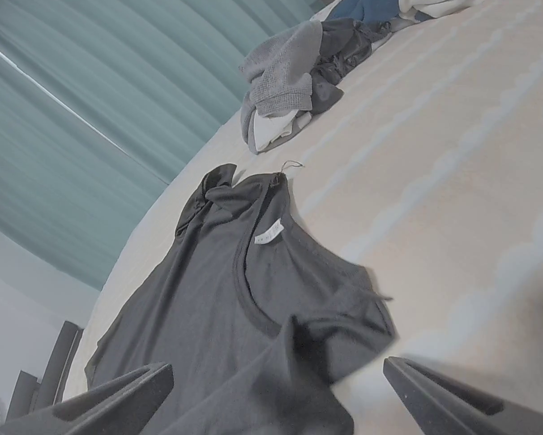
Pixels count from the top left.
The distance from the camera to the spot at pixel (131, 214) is 1.8 m.
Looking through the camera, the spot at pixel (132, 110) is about 1.4 m away.
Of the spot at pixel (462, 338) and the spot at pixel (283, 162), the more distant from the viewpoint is the spot at pixel (283, 162).
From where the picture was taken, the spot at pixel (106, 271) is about 2.1 m away.
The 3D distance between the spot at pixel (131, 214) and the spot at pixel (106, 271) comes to 0.9 m.
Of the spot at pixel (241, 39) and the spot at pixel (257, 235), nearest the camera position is the spot at pixel (257, 235).
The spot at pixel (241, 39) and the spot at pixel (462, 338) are 1.7 m apart.
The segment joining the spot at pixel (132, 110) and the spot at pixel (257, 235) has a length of 1.7 m.
